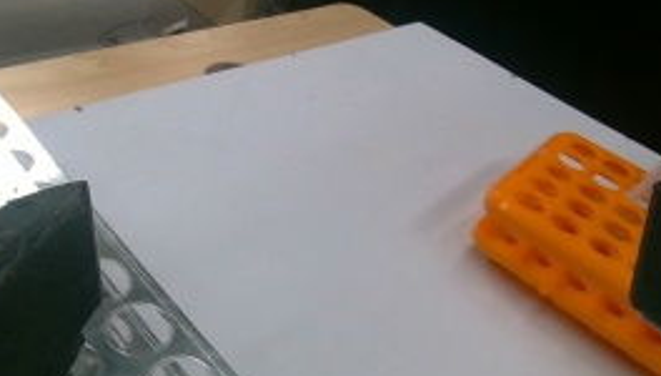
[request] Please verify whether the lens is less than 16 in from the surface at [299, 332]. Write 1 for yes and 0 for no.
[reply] 1
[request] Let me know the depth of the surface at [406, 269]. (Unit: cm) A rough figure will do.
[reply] 32 cm
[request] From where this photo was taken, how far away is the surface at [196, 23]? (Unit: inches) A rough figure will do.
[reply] 79 in
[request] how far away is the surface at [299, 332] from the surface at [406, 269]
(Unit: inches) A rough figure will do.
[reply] 3 in
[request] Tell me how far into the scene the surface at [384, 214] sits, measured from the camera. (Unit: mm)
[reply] 348 mm
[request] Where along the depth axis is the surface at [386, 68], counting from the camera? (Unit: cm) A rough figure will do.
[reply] 51 cm
